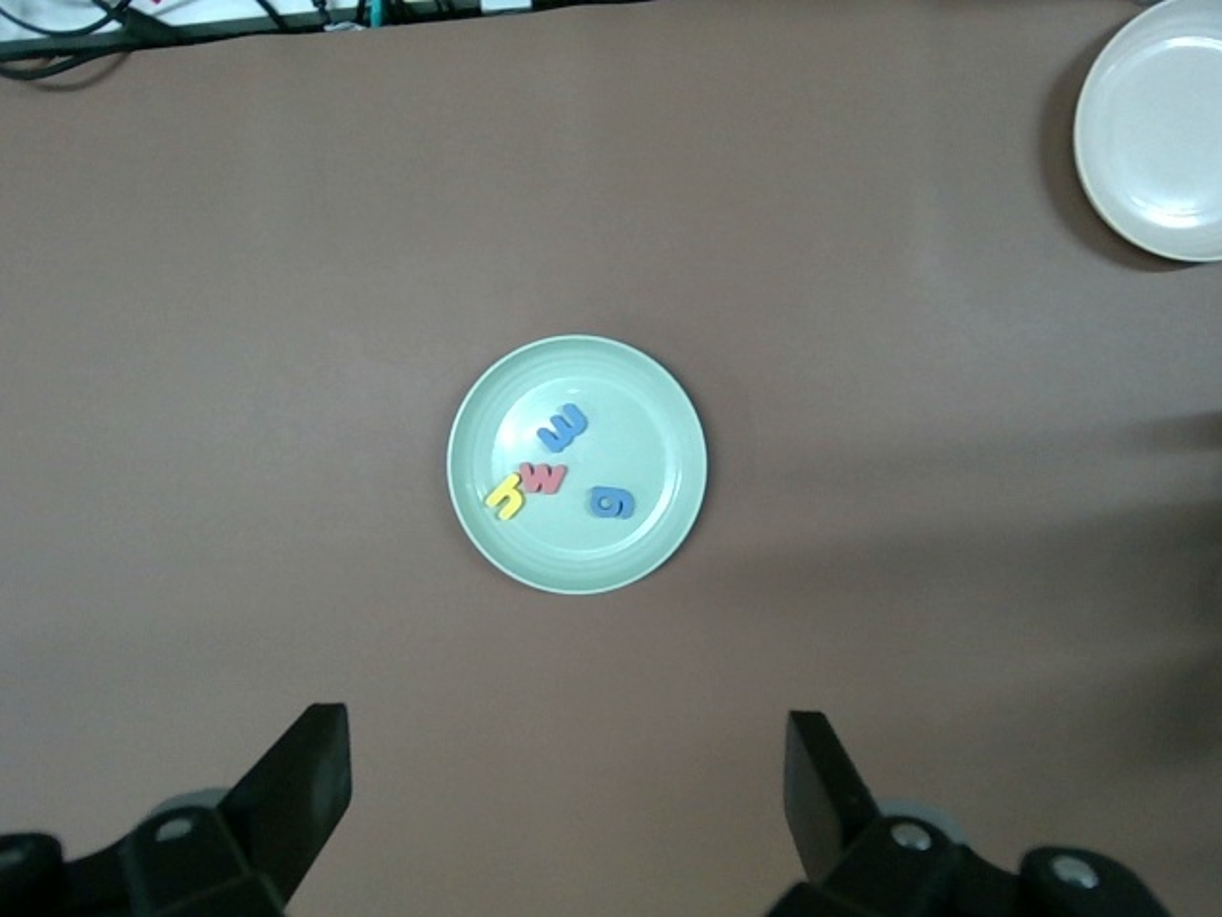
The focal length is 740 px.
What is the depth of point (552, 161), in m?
0.58
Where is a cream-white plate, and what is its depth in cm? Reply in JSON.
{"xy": [1156, 123], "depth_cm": 57.5}
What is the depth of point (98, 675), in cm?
60.6
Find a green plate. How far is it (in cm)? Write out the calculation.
Pixel: (638, 409)
Edge pixels: (447, 465), (707, 465)
Size in the image = 707 - 447 = 260 px
True size ≈ 20.0 cm
Distance = focal length × true size / size in the image = 740 × 20.0 / 260 = 56.9 cm
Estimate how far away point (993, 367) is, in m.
0.59
